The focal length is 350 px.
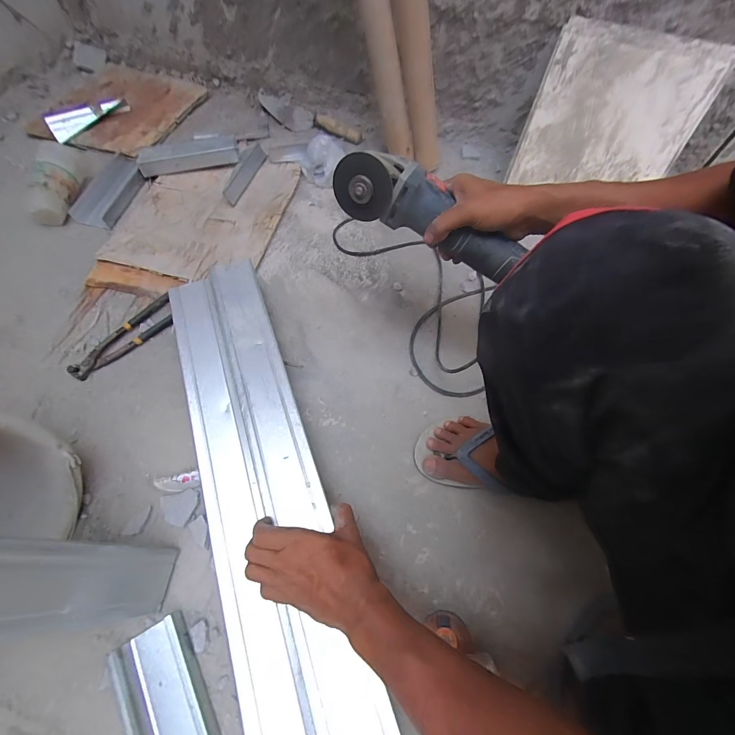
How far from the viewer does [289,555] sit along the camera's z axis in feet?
1.16

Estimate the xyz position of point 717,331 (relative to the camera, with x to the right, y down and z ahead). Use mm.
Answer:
(141, -15, 139)

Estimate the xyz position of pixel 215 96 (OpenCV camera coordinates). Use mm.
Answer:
(-425, -760, 973)

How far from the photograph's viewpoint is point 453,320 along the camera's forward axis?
0.67 metres

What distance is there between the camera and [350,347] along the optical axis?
63.8cm

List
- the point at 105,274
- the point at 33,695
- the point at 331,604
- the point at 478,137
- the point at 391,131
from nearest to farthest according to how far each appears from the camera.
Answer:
the point at 331,604 < the point at 33,695 < the point at 105,274 < the point at 391,131 < the point at 478,137

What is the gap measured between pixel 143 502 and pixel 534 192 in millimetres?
645

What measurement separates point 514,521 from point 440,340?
1.042 ft

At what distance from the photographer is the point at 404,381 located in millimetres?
615

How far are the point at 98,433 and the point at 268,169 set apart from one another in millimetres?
670

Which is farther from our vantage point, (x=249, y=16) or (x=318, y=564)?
(x=249, y=16)

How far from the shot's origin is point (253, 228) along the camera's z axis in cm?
73.7

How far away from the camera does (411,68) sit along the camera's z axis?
86.0 centimetres

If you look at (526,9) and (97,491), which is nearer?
(97,491)

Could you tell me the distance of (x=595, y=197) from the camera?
362mm

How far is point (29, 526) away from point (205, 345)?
0.31 meters

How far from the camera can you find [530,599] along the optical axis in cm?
48.5

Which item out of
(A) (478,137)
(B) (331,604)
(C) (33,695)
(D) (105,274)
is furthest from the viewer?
(A) (478,137)

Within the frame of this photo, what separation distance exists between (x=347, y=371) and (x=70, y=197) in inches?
28.44

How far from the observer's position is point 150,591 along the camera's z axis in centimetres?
43.3

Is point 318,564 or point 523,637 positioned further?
point 523,637

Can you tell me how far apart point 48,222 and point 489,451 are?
38.01 inches

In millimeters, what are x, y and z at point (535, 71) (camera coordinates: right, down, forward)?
(368, -649, 761)
